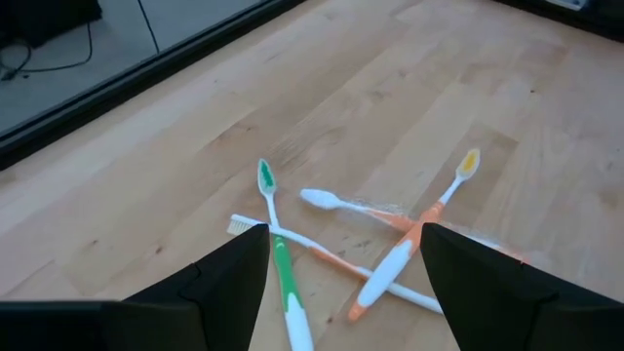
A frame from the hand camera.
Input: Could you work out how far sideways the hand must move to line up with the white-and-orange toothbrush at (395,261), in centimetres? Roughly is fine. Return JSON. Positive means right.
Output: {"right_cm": 5}
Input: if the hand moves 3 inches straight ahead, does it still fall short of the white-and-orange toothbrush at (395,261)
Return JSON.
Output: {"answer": true}
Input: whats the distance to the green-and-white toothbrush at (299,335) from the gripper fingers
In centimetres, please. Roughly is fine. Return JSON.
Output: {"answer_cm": 13}
